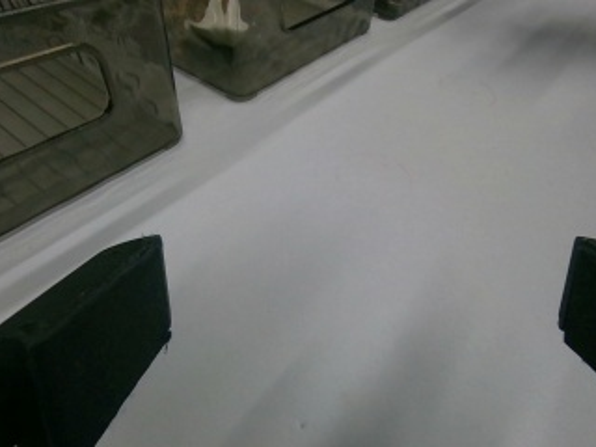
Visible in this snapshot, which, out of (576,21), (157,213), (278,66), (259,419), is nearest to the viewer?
(259,419)

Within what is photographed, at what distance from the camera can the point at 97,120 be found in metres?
0.171

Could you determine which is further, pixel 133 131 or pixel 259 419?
pixel 133 131

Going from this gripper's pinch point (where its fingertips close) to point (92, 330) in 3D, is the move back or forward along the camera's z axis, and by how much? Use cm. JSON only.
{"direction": "back", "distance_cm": 4.8}

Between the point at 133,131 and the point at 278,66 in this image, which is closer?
the point at 133,131

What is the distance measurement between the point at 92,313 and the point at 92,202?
0.449ft

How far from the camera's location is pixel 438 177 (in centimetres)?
21.2

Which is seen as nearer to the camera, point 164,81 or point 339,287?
point 339,287

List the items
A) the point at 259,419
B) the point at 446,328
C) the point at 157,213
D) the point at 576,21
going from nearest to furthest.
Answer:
the point at 259,419 → the point at 446,328 → the point at 157,213 → the point at 576,21

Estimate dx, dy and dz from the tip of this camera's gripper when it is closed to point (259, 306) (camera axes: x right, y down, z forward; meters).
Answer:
(-0.032, 0.024, 0.044)

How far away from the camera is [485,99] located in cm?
26.8

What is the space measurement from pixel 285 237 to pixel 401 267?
0.052 metres

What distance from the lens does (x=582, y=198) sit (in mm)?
209

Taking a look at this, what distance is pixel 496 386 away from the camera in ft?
0.459

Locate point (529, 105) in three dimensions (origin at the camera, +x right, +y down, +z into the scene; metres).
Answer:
(0.161, -0.082, 0.268)

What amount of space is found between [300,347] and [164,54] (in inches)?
5.33

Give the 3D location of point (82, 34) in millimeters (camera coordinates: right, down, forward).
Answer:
(-76, -67, 149)

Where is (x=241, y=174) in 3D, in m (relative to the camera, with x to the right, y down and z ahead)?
(-0.028, -0.025, 0.204)

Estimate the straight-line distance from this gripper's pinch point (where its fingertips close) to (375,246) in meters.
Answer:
0.068

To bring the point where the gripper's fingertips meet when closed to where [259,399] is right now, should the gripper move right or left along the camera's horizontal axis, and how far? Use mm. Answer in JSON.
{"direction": "left", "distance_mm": 30}

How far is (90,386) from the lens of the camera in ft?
0.210

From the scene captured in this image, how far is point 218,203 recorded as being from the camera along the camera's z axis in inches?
7.47

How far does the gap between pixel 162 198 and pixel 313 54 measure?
0.149 meters

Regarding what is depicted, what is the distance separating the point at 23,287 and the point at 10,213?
31 mm

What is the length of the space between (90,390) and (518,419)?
13.4 centimetres

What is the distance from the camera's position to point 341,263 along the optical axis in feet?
0.564

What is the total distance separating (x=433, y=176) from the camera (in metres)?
0.212
